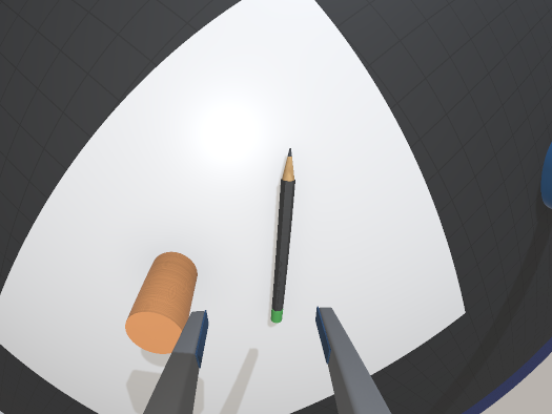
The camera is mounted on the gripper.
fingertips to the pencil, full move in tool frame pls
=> 1.5 cm right, 0.9 cm up and 6.5 cm forward
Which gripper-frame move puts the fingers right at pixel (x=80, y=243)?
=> 13.8 cm left, 0.7 cm up and 6.7 cm forward
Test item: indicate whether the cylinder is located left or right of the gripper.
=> Left
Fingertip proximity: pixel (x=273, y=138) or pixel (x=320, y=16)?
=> Pixel (x=273, y=138)
